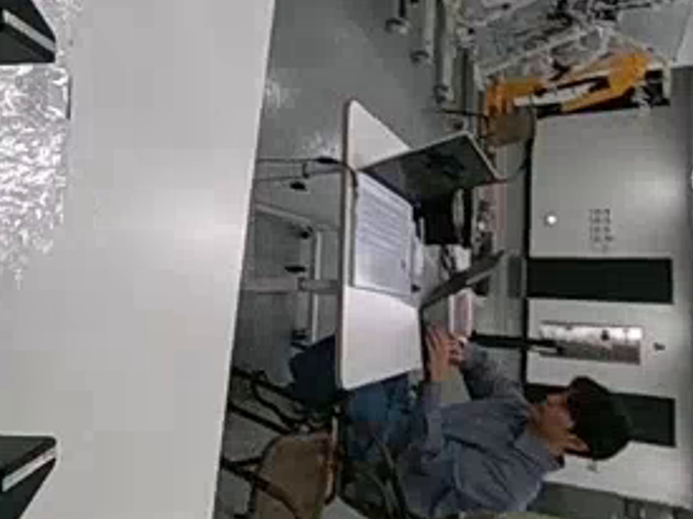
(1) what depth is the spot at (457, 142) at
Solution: Around 1.08 m
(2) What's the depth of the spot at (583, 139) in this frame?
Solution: Around 7.14 m
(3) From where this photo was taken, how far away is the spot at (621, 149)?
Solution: Around 7.00 m
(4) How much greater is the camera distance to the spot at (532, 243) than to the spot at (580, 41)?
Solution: Around 2.75 m
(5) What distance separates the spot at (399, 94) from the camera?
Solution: Around 3.52 m
